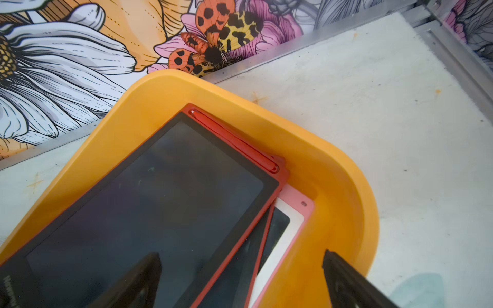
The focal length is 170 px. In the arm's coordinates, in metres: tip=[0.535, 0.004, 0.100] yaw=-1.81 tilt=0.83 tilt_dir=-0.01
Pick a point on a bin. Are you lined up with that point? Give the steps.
Bin: pixel (333, 173)
Where the gripper would land, going straight down: (260, 247)
Error right in the picture ~ 0.060 m
Error up in the picture ~ 0.052 m
Picture right, in the arm's axes = (cos(yaw), sin(yaw)) = (cos(-1.81), sin(-1.81)) = (-0.237, -0.972)
Picture up, in the arm's axes = (-sin(yaw), cos(yaw)) = (0.972, -0.237)
Move = error right * picture right + error up * picture up = 0.060 * (-0.237, -0.972) + 0.052 * (0.972, -0.237) = (0.036, -0.071) m
Target = tip + move = (0.535, 0.004) + (0.036, -0.071) = (0.571, -0.067) m
Distance to move = sqrt(0.036**2 + (-0.071)**2) = 0.080 m
Lined up (within 0.02 m)? 0.080 >= 0.02, so no
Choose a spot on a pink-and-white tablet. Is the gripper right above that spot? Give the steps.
Pink-and-white tablet: pixel (293, 221)
Where the gripper would land, going straight down: (260, 247)
Error right in the picture ~ 0.030 m
Error up in the picture ~ 0.021 m
Picture right, in the arm's axes = (cos(yaw), sin(yaw)) = (cos(-1.81), sin(-1.81)) = (-0.237, -0.972)
Picture up, in the arm's axes = (-sin(yaw), cos(yaw)) = (0.972, -0.237)
Move = error right * picture right + error up * picture up = 0.030 * (-0.237, -0.972) + 0.021 * (0.972, -0.237) = (0.013, -0.034) m
Target = tip + move = (0.535, 0.004) + (0.013, -0.034) = (0.548, -0.030) m
Distance to move = sqrt(0.013**2 + (-0.034)**2) = 0.036 m
Lined up (within 0.02 m)? 0.036 >= 0.02, so no
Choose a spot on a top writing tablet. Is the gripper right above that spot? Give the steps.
Top writing tablet: pixel (147, 199)
Where the gripper would land, going straight down: (260, 247)
Error right in the picture ~ -0.099 m
Error up in the picture ~ 0.038 m
Picture right, in the arm's axes = (cos(yaw), sin(yaw)) = (cos(-1.81), sin(-1.81)) = (-0.237, -0.972)
Picture up, in the arm's axes = (-sin(yaw), cos(yaw)) = (0.972, -0.237)
Move = error right * picture right + error up * picture up = -0.099 * (-0.237, -0.972) + 0.038 * (0.972, -0.237) = (0.060, 0.087) m
Target = tip + move = (0.535, 0.004) + (0.060, 0.087) = (0.595, 0.091) m
Distance to move = sqrt(0.060**2 + 0.087**2) = 0.106 m
Lined up (within 0.02 m)? 0.106 >= 0.02, so no
